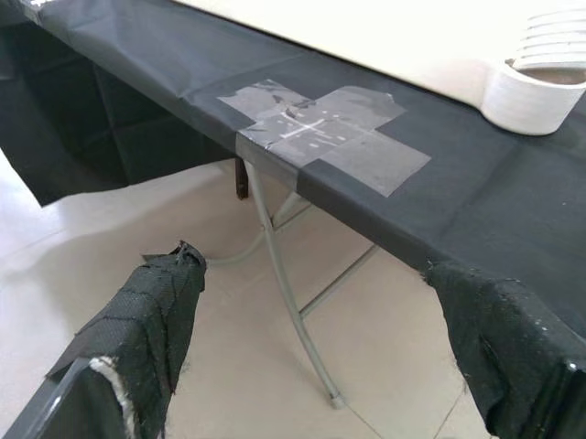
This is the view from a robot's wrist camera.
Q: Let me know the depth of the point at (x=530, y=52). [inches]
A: 11.1 in
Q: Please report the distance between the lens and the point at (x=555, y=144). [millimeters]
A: 305 mm
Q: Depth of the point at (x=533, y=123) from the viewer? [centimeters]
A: 29.7 cm
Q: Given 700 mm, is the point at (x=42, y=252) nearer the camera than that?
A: no
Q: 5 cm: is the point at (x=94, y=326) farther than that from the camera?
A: yes
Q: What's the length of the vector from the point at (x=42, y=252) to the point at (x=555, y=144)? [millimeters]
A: 1252 mm
